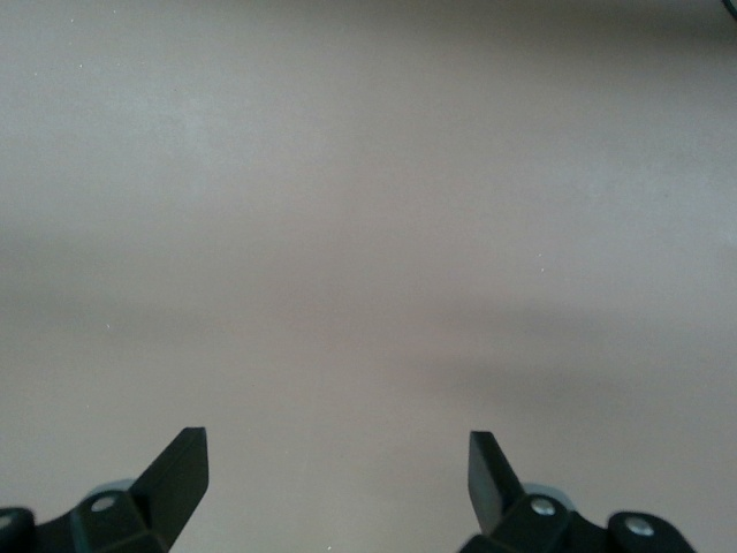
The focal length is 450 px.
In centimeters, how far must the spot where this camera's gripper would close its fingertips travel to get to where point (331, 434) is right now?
45.1

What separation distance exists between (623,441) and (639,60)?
47.3cm

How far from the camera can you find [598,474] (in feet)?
1.935

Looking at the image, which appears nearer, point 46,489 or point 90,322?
point 90,322

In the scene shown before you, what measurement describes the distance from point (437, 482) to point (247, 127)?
51.6cm

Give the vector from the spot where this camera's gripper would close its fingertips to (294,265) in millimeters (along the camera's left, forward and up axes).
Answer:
(85, 390, 76)

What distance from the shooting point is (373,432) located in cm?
58.7

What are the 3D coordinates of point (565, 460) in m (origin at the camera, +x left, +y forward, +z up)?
(-0.259, 0.588, -0.242)

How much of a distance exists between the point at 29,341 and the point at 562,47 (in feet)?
2.472

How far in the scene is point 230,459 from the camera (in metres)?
0.596

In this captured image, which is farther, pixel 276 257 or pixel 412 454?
pixel 412 454

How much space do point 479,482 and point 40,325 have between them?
0.634m

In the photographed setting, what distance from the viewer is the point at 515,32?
50.6cm

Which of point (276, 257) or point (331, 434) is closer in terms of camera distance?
point (276, 257)

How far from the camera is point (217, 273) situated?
55.7 cm

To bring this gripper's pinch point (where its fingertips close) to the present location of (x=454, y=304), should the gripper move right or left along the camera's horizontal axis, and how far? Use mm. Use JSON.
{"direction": "right", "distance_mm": 114}

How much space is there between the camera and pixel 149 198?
543 millimetres

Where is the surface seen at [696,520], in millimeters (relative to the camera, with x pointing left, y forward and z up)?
(-438, 596, -326)

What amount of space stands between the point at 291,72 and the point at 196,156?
15.2 cm

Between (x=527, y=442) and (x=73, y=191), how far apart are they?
2.165 feet

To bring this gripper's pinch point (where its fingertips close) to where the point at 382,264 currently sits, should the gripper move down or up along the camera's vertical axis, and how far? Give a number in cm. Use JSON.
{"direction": "up", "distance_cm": 7.7}

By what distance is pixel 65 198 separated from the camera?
1.787ft

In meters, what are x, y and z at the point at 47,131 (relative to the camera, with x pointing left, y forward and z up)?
(0.390, 0.532, 0.177)

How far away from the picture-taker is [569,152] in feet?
1.730

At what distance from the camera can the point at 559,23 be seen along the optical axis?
19.83 inches
